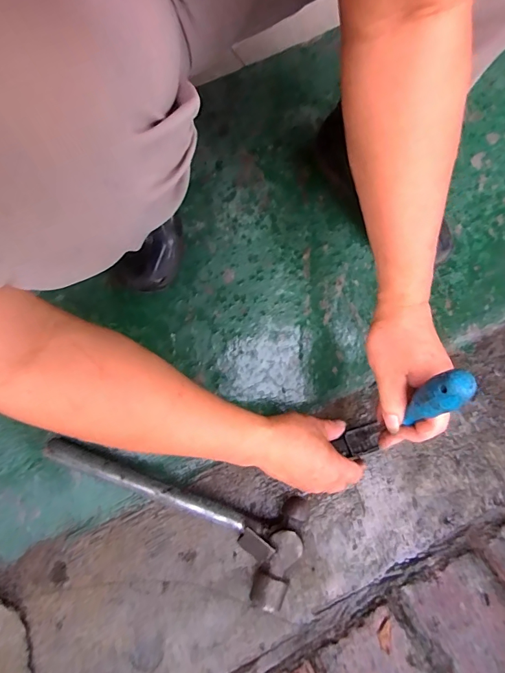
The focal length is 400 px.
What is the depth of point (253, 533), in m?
0.451
